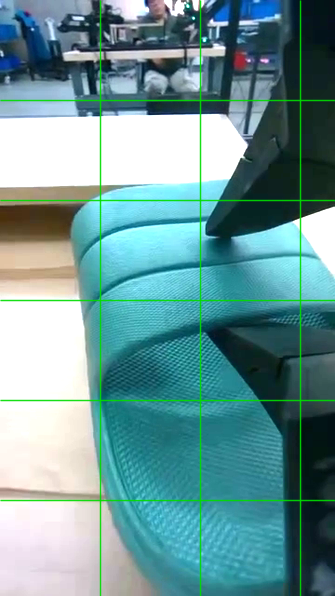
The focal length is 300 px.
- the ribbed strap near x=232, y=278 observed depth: 4 inches.
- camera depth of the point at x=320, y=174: 3 inches.
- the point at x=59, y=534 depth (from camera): 4 inches.
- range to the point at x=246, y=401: 4 inches.
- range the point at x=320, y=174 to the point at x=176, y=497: 4 inches.
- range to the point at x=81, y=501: 4 inches.
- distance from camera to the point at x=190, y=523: 3 inches.
